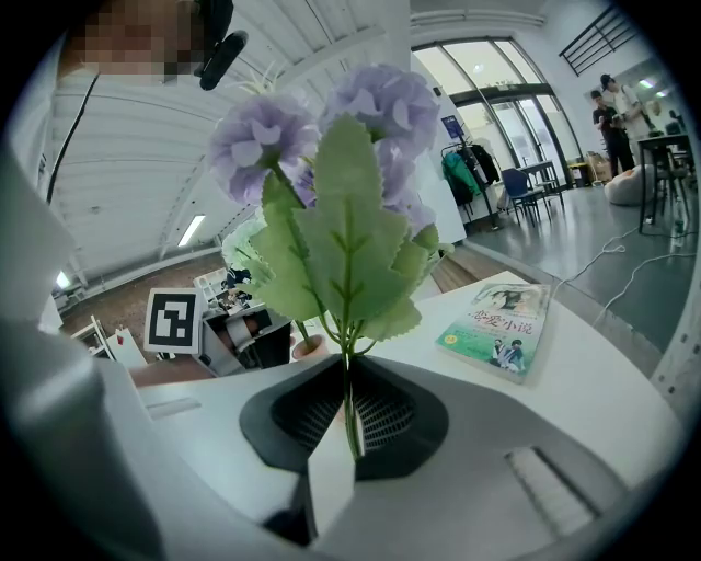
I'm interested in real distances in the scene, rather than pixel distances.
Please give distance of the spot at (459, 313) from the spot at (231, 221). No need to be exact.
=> The real-world distance between the spot at (459, 313) and the spot at (231, 221) is approximately 4.8 m.
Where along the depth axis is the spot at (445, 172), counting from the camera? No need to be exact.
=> The spot at (445, 172) appears at a camera distance of 2.3 m.
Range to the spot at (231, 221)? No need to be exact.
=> Along the camera's viewing axis, the spot at (231, 221) is 3.6 m out.
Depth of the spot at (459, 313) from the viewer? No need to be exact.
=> Judging by eye, the spot at (459, 313) is 0.3 m from the camera.
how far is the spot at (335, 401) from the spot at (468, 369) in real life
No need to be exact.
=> The Euclidean distance from the spot at (468, 369) to the spot at (335, 401) measures 0.2 m.
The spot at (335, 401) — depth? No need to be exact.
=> The camera is separated from the spot at (335, 401) by 0.1 m.
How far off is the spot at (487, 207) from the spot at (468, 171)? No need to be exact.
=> The spot at (468, 171) and the spot at (487, 207) sit about 0.7 m from each other.
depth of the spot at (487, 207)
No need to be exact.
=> The distance from the camera to the spot at (487, 207) comes out to 2.3 m.
